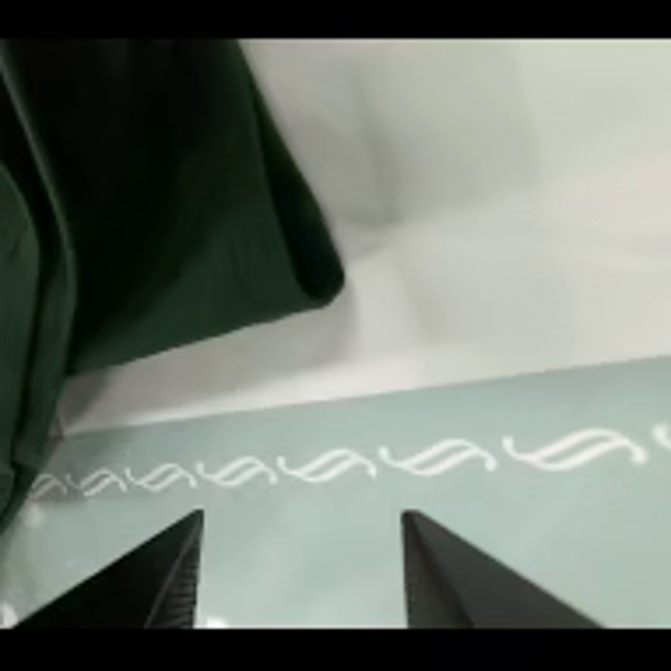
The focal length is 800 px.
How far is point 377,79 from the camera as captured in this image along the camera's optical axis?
189 millimetres

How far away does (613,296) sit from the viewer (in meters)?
0.174

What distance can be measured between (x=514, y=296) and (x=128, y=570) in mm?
103

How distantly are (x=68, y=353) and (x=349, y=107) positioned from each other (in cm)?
12.8

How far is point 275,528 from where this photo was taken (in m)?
0.247

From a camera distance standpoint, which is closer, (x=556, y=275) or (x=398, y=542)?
(x=556, y=275)

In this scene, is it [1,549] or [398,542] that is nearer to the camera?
[398,542]

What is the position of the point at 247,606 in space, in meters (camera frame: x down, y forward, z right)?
(0.090, 0.264, -0.029)

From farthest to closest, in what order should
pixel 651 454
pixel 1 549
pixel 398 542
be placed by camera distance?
pixel 1 549, pixel 398 542, pixel 651 454

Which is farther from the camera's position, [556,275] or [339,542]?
[339,542]

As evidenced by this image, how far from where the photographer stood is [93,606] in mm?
133

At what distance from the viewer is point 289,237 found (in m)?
0.211

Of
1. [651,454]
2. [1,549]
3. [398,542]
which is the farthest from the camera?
[1,549]

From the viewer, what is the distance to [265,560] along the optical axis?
25.3 cm

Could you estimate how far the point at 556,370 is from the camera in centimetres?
18.5

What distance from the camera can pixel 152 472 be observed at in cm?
27.2

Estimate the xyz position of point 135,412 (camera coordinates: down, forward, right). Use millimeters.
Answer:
(26, 268, -68)

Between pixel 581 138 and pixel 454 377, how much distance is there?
0.062 m

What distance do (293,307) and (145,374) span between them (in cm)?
7.0

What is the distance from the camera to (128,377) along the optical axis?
265 mm

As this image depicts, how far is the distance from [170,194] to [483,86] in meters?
0.093

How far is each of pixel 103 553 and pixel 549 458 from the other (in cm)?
18.4

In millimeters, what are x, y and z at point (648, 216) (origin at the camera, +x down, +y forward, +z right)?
(-24, 166, 62)
